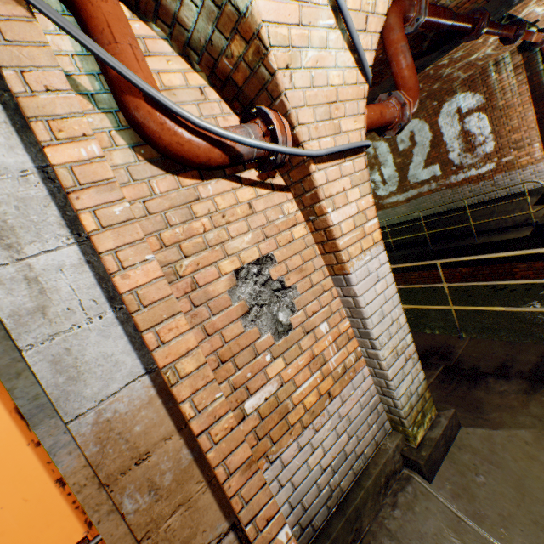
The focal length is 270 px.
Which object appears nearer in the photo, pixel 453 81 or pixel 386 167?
pixel 453 81

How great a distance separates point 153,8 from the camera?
4.76 feet

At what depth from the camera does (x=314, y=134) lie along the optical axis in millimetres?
1708

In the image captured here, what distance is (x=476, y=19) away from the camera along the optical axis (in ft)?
12.6

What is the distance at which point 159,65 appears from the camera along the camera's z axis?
1.53 m

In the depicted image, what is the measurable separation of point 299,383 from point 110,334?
4.02 ft

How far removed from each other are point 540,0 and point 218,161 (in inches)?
340

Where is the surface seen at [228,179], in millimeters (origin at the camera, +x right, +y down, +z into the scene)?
(-274, -577, 1702)

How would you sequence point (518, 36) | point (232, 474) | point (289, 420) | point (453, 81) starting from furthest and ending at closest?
point (453, 81)
point (518, 36)
point (289, 420)
point (232, 474)

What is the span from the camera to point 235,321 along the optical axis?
64.9 inches

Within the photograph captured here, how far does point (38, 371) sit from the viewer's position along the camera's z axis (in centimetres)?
108

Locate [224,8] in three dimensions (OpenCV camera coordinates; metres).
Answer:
(-0.23, -1.28, 1.32)

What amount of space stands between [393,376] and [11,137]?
2635mm

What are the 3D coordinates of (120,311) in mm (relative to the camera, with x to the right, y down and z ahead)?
(-696, 181, 1248)

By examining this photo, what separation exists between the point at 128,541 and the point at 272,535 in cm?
75

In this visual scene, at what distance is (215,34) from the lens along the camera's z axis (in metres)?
1.45

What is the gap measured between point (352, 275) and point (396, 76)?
2294 mm

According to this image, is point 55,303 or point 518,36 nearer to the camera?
point 55,303

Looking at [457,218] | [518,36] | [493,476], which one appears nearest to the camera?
[493,476]

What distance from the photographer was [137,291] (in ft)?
4.00

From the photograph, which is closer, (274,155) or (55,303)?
(55,303)

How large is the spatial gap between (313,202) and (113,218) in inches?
48.0

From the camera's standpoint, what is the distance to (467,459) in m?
2.24
